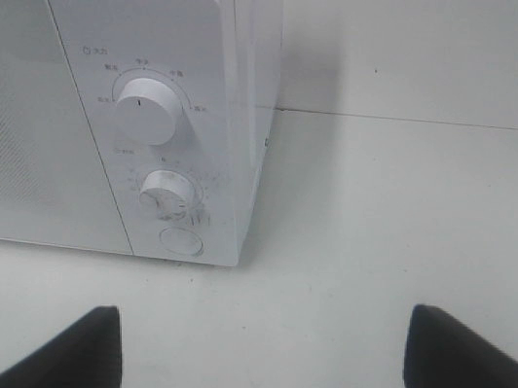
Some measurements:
Input: If an object sitting exactly at the photo's centre swapped places with the microwave at [112, 119], which way would that object move, left or right?
1: right
2: left
Output: 2
Input: If this photo were rotated 90 degrees clockwise, would the microwave at [112, 119] end up nearer the top or bottom?
1: top
2: bottom
Output: 1
